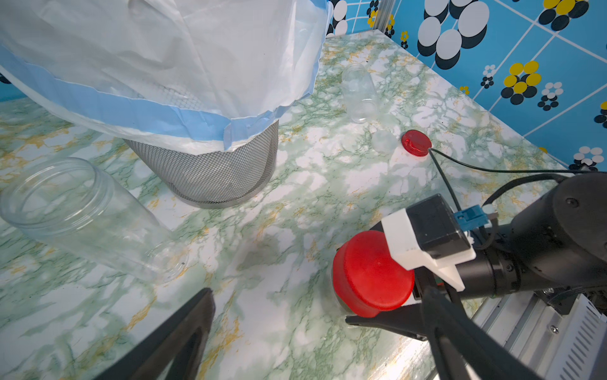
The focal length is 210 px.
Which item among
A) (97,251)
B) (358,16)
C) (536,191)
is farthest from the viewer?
(358,16)

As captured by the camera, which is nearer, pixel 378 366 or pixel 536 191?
pixel 378 366

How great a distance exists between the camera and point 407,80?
630 mm

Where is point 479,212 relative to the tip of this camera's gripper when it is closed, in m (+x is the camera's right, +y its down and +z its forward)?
(0.117, -0.027, 0.056)

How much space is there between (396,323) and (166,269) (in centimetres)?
26.0

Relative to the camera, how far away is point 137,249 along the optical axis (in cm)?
20.0

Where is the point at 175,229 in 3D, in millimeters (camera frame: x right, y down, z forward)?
(-203, 70, 310)

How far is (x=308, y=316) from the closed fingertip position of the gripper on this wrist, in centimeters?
21.6

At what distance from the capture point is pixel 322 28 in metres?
0.246

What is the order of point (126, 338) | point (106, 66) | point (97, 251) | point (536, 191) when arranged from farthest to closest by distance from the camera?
point (536, 191) → point (126, 338) → point (97, 251) → point (106, 66)

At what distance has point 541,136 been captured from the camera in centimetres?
57.9

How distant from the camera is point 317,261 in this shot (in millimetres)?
315

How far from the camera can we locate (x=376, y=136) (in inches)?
18.85

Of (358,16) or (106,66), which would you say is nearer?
(106,66)

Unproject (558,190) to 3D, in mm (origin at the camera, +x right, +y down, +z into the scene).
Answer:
(171, 8, 148)

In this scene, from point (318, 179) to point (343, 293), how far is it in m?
0.223

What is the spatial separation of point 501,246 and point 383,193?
0.694ft

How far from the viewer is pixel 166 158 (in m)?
0.231

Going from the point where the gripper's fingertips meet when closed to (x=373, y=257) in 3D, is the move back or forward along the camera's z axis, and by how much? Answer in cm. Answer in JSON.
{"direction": "forward", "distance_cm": 9.8}

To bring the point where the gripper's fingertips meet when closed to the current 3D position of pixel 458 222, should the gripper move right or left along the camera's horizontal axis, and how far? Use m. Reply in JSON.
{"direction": "right", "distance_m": 0.095}

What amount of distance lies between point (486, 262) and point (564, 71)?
24.62 inches

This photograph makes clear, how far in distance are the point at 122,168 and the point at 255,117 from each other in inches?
11.98

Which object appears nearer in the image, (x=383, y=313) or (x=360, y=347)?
(x=383, y=313)

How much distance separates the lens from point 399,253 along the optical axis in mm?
146

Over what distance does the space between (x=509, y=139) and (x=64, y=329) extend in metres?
0.875

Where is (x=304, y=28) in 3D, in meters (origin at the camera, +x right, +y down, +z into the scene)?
(-0.010, -0.159, 0.242)

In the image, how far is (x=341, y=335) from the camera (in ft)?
0.886
